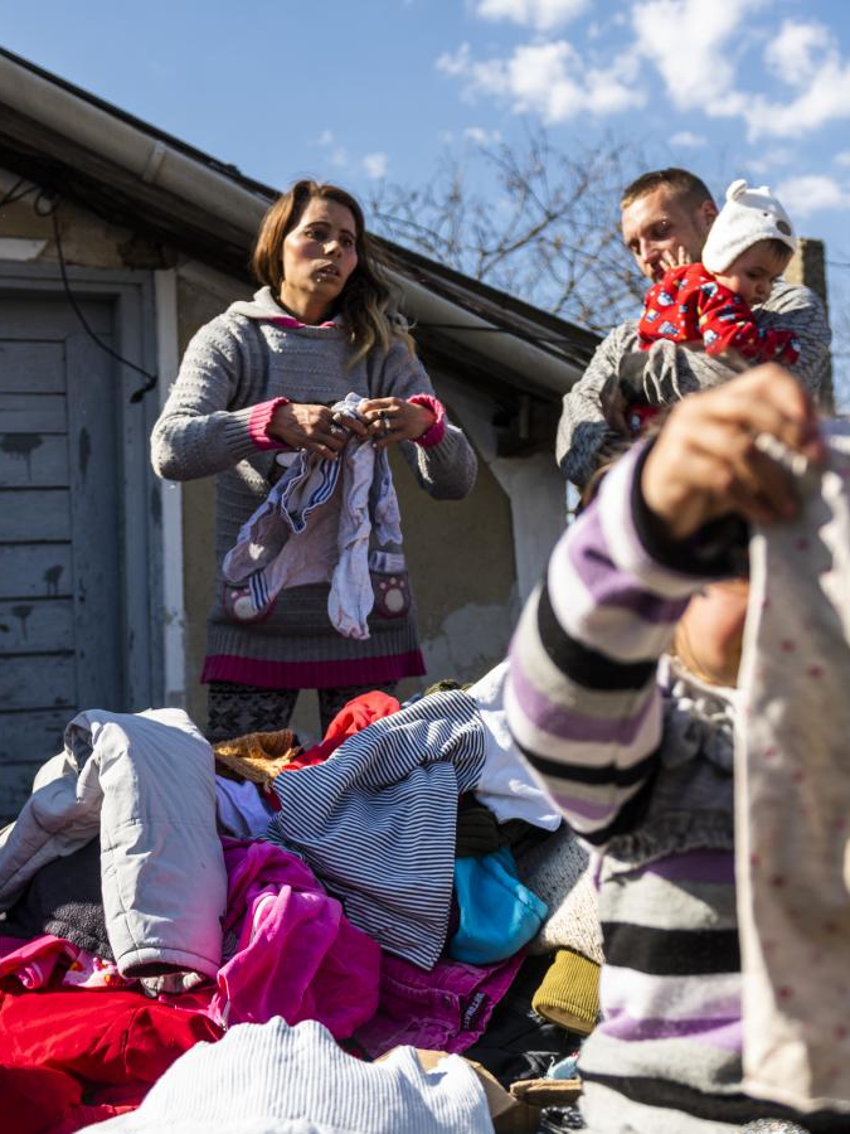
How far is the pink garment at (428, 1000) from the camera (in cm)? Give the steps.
Opposite edges: (353, 1043), (523, 958)
Real span ≈ 37.4 cm
Span in the image = sqrt((523 - 353)^2 + (1043 - 958)^2) = 190 px
Focal length ≈ 1520 px
Depth = focal length * real span / span in the image = 1520 * 37.4 / 190 = 299.2 cm
